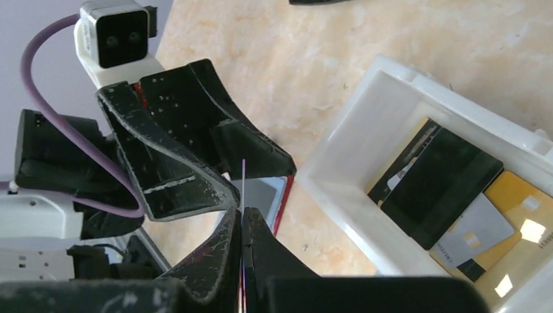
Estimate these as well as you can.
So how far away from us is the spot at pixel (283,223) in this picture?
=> 408 millimetres
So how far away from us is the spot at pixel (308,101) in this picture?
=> 413 millimetres
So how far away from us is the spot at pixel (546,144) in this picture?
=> 192 millimetres
